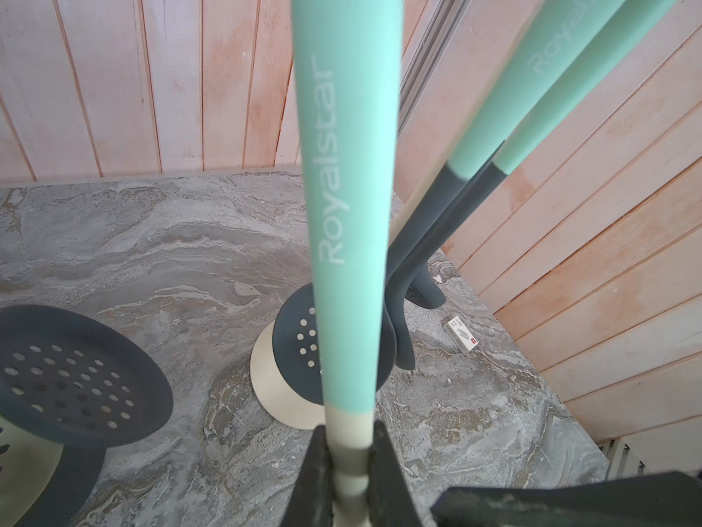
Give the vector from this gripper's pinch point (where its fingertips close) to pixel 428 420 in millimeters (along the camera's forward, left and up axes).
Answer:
(295, -102, -144)

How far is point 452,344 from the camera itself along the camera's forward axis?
1.596 feet

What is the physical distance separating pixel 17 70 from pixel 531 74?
481 millimetres

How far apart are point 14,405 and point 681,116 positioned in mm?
693

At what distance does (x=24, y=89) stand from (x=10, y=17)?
64 mm

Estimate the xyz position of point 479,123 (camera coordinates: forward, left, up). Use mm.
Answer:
(128, -56, 57)

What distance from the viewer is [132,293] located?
342mm

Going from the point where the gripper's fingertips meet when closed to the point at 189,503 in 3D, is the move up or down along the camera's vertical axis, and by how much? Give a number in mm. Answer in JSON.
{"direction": "down", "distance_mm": 145}

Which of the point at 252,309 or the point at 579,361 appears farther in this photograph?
the point at 579,361

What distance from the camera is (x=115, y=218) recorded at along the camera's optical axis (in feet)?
1.27

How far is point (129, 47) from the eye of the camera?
1.161ft

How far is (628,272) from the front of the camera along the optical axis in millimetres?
458

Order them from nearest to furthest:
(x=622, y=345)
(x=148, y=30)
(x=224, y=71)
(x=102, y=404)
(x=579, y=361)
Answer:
(x=102, y=404) → (x=148, y=30) → (x=224, y=71) → (x=622, y=345) → (x=579, y=361)

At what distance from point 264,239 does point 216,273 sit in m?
0.09

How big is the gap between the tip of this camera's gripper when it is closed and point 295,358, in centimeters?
16.8

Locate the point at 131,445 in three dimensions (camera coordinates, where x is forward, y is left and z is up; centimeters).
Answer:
(26.6, 19.8, -15.4)

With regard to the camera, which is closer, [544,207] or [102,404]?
[102,404]

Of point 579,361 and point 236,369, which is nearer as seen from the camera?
point 236,369

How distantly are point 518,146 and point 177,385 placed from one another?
35.4cm

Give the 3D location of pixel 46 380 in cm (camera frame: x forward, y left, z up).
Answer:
(16.2, 16.6, -6.0)

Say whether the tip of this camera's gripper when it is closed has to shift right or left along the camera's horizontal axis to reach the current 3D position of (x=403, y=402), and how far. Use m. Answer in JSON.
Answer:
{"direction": "right", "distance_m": 0.069}

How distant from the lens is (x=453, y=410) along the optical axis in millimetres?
413

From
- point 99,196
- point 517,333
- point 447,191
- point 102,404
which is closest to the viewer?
point 447,191

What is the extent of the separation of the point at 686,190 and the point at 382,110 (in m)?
0.58

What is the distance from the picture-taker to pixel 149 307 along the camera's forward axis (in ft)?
1.12

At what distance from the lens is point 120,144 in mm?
417

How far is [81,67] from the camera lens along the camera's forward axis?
0.34m
